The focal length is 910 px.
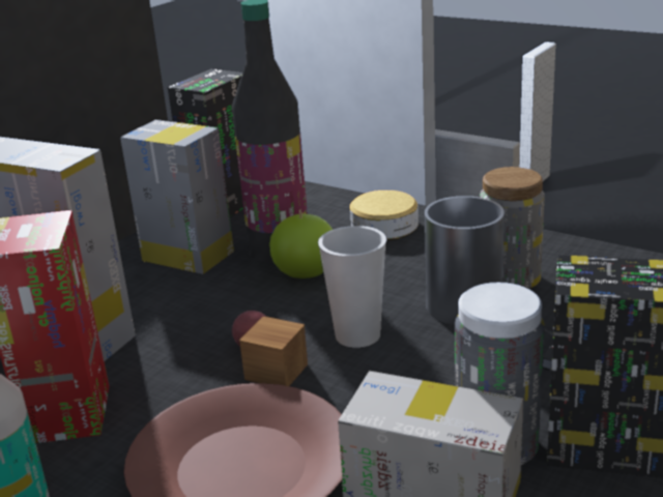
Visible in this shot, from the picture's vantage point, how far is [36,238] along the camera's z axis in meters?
0.743

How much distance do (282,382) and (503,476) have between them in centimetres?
27.1

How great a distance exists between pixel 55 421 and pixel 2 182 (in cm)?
23.4

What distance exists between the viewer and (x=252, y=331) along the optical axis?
2.828ft

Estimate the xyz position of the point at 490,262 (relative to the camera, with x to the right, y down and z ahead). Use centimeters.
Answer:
(15.9, 1.4, 90.7)

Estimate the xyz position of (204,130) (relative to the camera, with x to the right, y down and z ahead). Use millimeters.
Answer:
(-146, -135, 1042)

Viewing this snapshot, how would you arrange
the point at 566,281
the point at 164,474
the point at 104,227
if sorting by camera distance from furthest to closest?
the point at 104,227 → the point at 164,474 → the point at 566,281

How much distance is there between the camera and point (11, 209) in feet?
2.852

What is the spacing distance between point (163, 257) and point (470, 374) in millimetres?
509

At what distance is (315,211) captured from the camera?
1.212 m

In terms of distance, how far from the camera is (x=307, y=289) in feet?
3.355

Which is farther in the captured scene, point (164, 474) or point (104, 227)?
point (104, 227)

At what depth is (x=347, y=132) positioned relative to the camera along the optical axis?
2584 mm

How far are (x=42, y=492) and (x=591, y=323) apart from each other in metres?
0.441

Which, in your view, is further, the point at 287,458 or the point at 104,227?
the point at 104,227

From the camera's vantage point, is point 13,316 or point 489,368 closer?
point 489,368

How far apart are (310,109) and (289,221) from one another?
1645 millimetres

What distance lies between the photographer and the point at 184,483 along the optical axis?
73.8 centimetres

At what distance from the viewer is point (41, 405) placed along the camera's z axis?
786mm

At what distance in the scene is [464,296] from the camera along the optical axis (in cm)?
70.6

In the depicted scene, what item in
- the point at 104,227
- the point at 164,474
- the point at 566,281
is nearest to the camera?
the point at 566,281

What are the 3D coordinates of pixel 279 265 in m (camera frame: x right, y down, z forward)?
(-0.059, 0.019, 1.026)

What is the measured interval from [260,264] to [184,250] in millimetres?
91
